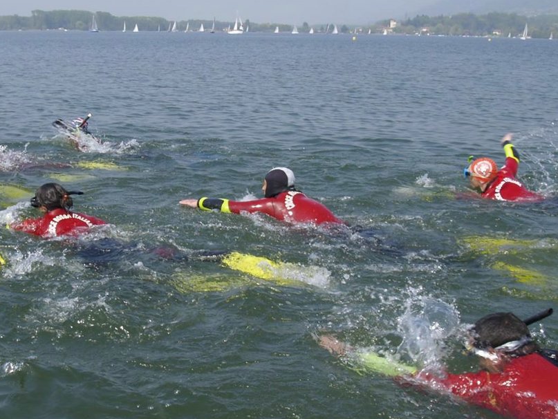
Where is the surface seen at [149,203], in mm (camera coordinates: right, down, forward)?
(-2887, -130, 14613)

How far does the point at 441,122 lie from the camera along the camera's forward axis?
29.2 meters

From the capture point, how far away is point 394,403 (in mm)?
7281

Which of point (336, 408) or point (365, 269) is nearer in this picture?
point (336, 408)

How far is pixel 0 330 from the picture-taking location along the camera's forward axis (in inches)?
329

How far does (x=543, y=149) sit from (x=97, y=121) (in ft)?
54.9

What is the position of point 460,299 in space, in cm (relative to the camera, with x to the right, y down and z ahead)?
(259, 130, 1006)

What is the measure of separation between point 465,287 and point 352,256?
6.14 ft

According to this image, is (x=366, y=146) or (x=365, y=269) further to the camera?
(x=366, y=146)

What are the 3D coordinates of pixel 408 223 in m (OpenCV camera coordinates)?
(2.55, 0.29, 13.85)

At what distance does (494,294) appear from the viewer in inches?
407

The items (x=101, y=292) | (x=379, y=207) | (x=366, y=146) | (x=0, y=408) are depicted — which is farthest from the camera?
(x=366, y=146)

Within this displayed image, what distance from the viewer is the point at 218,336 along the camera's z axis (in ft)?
28.1

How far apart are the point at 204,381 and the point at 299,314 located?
223 centimetres

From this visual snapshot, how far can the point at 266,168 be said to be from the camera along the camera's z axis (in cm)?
1897

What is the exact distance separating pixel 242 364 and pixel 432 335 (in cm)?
256

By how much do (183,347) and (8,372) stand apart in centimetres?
211

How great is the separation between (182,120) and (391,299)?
63.4ft

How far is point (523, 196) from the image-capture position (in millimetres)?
14965

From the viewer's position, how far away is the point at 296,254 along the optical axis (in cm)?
1154

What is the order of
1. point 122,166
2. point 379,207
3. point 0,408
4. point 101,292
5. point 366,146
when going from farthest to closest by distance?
point 366,146 → point 122,166 → point 379,207 → point 101,292 → point 0,408

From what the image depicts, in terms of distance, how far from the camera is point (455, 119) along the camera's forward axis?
1188 inches

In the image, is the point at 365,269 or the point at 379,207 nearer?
the point at 365,269
